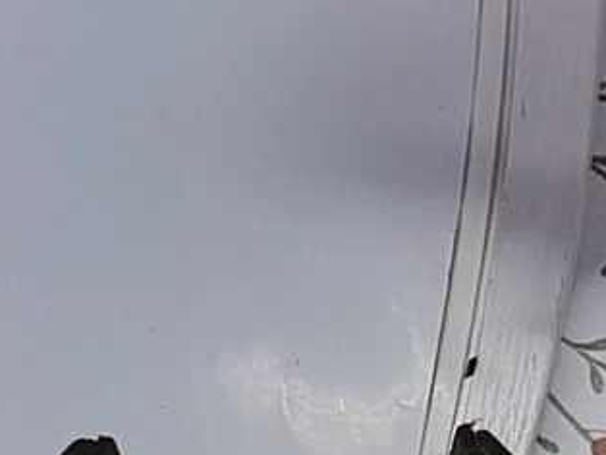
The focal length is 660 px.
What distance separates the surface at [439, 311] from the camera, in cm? roughly 14.4 cm
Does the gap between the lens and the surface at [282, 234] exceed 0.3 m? no
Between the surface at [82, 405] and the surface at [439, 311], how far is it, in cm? roughly 13.2 cm
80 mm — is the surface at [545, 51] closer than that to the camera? no
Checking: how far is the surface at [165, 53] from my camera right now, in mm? roughly 165 mm
